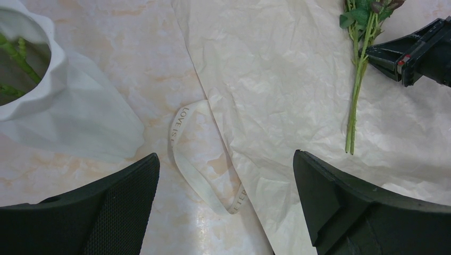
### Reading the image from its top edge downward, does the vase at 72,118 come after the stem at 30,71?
yes

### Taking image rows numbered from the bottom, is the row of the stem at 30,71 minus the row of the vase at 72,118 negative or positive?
positive

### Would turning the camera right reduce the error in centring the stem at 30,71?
no

